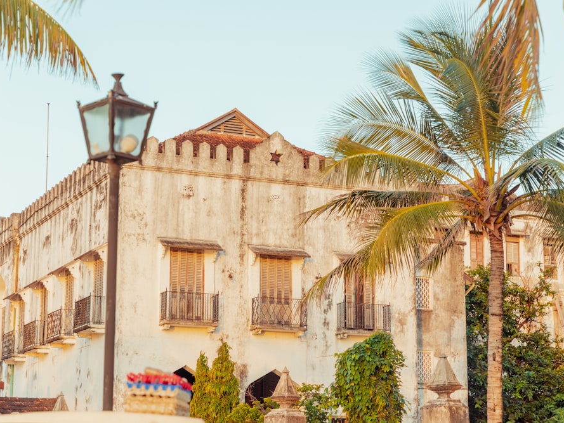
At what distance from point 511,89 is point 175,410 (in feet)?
29.0

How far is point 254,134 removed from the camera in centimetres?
3178

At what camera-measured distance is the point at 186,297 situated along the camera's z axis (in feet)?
85.5

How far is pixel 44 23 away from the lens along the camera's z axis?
11952mm

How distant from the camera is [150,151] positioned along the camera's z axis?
26.3 meters

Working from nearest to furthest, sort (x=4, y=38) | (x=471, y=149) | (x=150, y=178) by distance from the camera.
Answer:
(x=4, y=38) < (x=471, y=149) < (x=150, y=178)

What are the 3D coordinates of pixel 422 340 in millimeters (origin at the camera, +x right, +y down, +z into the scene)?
(3794, 3485, 28481)

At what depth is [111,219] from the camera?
10.0m

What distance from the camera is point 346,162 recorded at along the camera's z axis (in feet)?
62.7

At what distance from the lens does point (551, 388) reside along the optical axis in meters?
29.3

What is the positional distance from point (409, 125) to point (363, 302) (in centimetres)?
955

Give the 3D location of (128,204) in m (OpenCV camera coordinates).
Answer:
(-3.81, -0.17, 26.10)

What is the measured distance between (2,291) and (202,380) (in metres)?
12.7

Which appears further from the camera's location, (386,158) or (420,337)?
(420,337)

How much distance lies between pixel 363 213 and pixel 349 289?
26.0ft

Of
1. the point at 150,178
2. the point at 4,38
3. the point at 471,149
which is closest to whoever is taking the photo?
the point at 4,38

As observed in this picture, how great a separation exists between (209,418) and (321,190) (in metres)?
7.24

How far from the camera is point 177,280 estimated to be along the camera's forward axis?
2623 centimetres

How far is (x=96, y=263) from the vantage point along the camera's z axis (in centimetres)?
2767

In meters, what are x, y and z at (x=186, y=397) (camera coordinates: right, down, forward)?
(-0.77, 1.50, 8.51)

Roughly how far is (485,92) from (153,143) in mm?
10606

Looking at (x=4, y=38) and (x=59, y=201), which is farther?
(x=59, y=201)

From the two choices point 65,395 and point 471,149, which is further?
point 65,395
